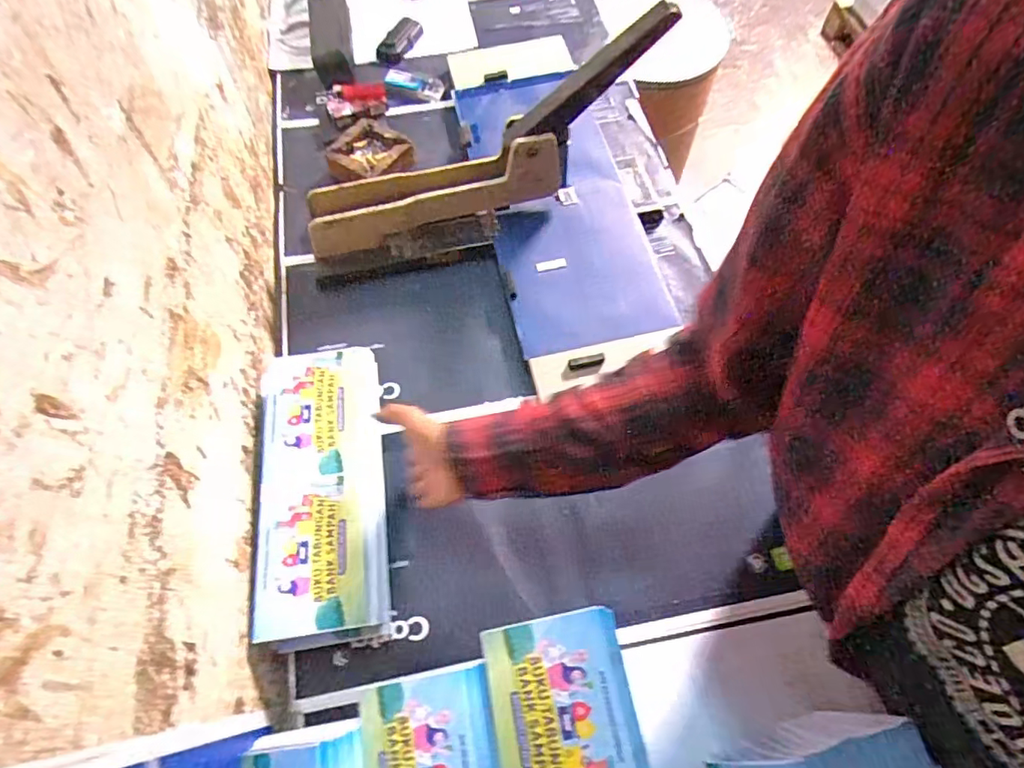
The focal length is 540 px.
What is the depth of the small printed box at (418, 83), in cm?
90.6
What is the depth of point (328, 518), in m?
0.58
